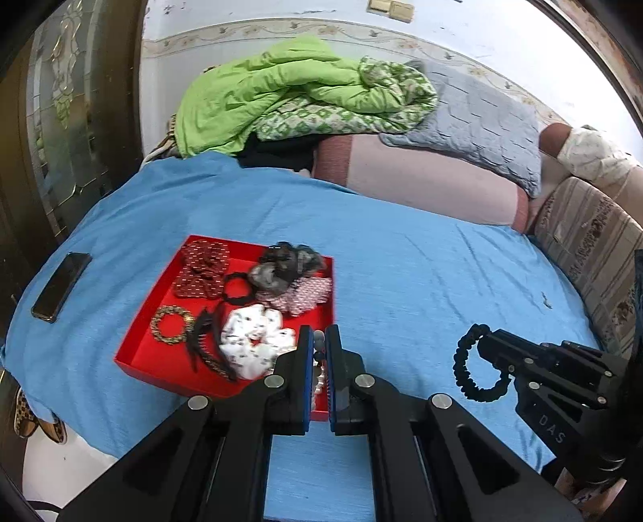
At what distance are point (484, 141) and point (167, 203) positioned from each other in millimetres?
927

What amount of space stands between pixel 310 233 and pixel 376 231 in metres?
0.151

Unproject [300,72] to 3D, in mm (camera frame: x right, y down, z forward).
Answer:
(-56, -563, 545)

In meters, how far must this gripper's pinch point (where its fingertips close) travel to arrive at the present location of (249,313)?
0.155

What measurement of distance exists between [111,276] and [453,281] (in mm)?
617

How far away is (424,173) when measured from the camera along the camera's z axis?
651 millimetres

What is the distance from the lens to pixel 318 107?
62.1 centimetres

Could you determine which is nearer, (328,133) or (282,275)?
(282,275)

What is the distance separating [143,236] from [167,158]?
0.416 metres

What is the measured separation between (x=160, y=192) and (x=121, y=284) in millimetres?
297

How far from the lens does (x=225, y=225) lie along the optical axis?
0.448m

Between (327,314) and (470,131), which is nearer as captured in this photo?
(327,314)

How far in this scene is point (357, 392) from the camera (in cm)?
7.0

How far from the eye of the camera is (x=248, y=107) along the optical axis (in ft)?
1.938

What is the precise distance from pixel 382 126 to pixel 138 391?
2.600ft

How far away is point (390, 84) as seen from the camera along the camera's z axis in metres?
0.538

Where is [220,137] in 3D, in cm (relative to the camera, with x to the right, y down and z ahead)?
(-29.5, -38.7, 61.6)

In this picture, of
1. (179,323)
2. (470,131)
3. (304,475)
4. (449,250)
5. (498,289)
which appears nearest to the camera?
(304,475)

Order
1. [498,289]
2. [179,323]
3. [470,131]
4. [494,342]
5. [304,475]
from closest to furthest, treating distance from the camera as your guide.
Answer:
[494,342] < [304,475] < [179,323] < [498,289] < [470,131]

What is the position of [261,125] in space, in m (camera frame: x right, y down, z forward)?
(-0.177, -0.434, 0.644)

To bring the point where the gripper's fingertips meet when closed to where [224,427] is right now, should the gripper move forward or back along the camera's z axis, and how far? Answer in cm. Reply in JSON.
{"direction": "back", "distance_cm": 7.5}

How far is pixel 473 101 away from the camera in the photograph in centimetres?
56.6

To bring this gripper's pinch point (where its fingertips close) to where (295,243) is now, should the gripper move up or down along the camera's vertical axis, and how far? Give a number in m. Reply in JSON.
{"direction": "up", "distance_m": 0.081}

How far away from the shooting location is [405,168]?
65.1 centimetres

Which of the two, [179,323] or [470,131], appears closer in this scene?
[179,323]

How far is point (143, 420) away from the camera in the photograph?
174mm

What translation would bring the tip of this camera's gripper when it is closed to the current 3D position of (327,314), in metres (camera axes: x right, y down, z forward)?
(0.010, 0.023, 0.181)
